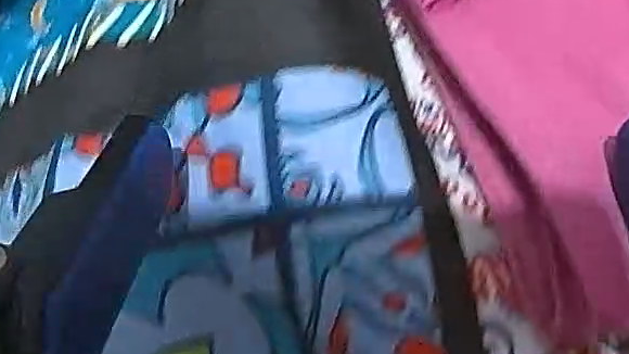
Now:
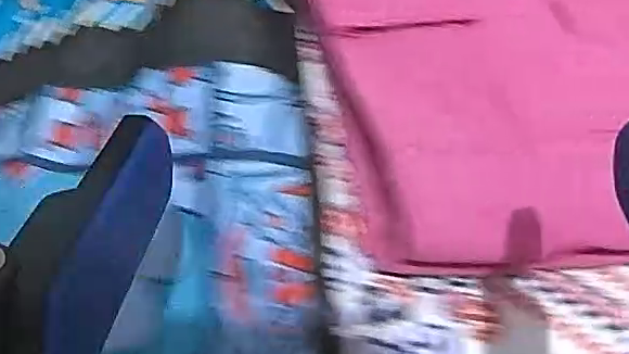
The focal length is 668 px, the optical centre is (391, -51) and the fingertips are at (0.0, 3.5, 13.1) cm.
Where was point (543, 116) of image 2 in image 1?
out of view
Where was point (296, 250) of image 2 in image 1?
[425, 336]
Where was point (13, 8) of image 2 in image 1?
[24, 30]
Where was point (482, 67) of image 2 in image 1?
[620, 14]
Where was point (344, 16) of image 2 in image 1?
out of view
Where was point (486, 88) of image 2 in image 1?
out of view
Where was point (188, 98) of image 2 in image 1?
[237, 132]
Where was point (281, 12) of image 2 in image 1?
out of view
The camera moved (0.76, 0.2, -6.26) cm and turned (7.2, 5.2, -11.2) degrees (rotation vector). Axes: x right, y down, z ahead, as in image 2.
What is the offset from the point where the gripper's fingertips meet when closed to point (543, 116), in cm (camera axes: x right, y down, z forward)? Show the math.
Match in image 1: out of view, so can't triangulate
Depth by eye ≈ 19.2 cm
Right of the camera ≈ 4.6 cm
Down from the camera ≈ 5.0 cm
Offset = (right, down, depth) - fingertips = (4.6, 5.0, 19.2) - (0.0, 3.5, 13.1) = (4.6, 1.5, 6.1) cm
Between the fingers? no
